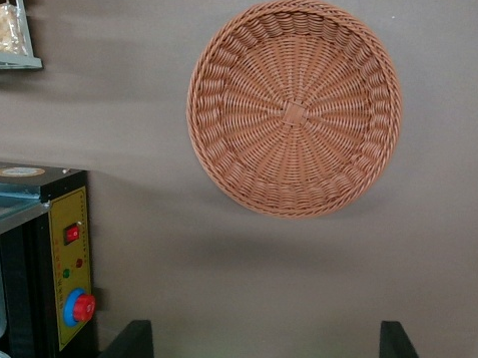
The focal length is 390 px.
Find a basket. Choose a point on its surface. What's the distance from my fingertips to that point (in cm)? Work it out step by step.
Where the fingertips would meet: pixel (269, 327), depth ~ 16.3 cm
Basket: pixel (294, 104), depth ~ 56.9 cm
Ahead = object depth - fingertip depth = 56.9 - 16.3 = 40.6 cm
Right of the fingertips ~ 0.6 cm
Down from the fingertips ~ -19.6 cm
Straight-line distance = sqrt(ahead**2 + right**2 + down**2) = sqrt(40.6**2 + 0.6**2 + (-19.6)**2) = 45.1 cm
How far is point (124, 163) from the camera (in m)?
0.605
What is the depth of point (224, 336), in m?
0.687
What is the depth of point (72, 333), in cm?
59.9
